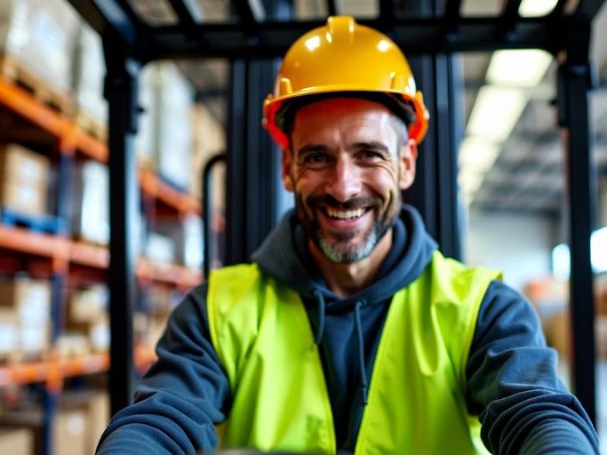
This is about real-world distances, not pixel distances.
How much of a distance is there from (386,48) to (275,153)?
90 cm

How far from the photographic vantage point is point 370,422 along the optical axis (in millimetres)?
1634

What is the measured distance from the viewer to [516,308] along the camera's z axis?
1614 millimetres

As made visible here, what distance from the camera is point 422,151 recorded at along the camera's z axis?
2420 mm

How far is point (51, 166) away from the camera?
510cm

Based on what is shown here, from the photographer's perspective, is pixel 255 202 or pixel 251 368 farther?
pixel 255 202

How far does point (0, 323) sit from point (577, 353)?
337cm

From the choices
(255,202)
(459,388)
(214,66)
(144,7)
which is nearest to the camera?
(459,388)

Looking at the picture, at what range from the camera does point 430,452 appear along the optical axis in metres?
1.58

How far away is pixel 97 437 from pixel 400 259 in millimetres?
3874

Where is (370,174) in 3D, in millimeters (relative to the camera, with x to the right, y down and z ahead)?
(187, -148, 1747)

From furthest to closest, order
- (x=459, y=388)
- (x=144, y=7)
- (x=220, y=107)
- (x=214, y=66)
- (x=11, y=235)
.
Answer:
(x=220, y=107) > (x=214, y=66) > (x=144, y=7) > (x=11, y=235) > (x=459, y=388)

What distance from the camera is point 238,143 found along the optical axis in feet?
8.44

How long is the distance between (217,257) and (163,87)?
12.7ft

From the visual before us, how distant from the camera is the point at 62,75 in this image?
4.48m

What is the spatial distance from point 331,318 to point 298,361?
0.50ft

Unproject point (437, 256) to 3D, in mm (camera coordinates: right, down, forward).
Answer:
(410, 88, 1894)

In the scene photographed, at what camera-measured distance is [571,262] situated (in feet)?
6.05

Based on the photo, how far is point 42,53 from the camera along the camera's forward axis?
13.7 feet

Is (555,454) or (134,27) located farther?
(134,27)

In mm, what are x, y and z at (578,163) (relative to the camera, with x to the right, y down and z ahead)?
(822, -191, 1831)

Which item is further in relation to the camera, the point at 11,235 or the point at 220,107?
the point at 220,107

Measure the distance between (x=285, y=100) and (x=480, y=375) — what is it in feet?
3.05
